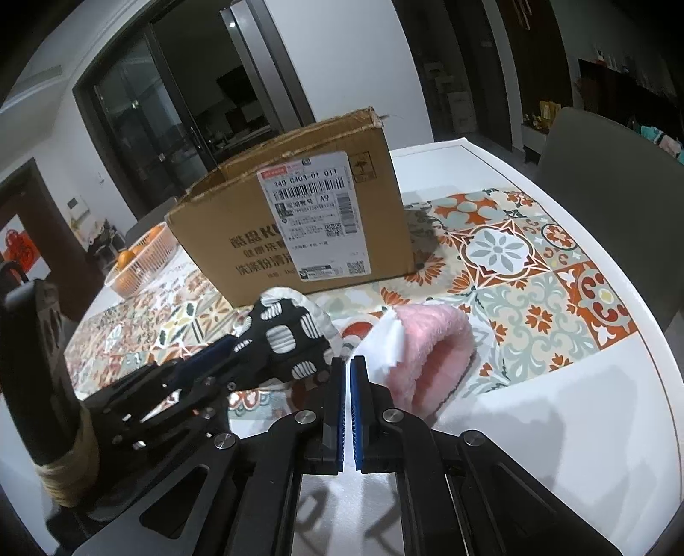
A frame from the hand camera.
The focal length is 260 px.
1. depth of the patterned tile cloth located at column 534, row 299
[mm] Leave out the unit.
194
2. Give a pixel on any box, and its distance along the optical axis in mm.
column 299, row 223, 222 mm
